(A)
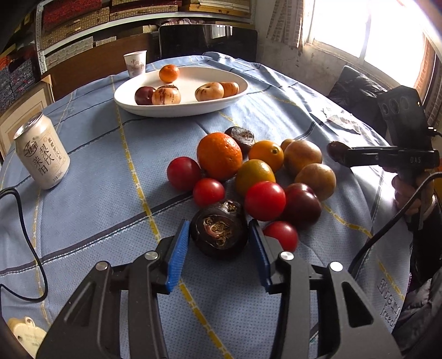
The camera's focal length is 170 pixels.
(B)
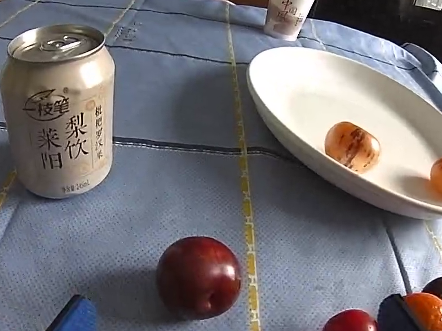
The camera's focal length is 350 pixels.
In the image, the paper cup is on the right.
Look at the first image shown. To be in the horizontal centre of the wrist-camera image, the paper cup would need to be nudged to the right.
